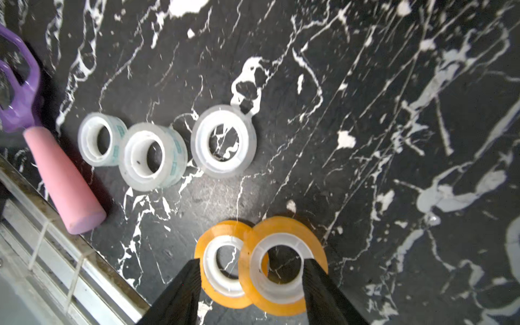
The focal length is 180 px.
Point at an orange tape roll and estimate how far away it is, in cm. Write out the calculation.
Location: (280, 299)
Edges: (256, 305), (304, 225)
Size in pixels = √((304 - 256)² + (305 - 225)²) = 93 px
Physical size ≈ 5.5 cm
Distance from the camera = focal length · physical size / size in pixels = 180 · 5.5 / 93 = 10.6 cm
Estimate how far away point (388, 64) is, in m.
0.10
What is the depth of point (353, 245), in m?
0.11
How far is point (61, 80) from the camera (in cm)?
17.4
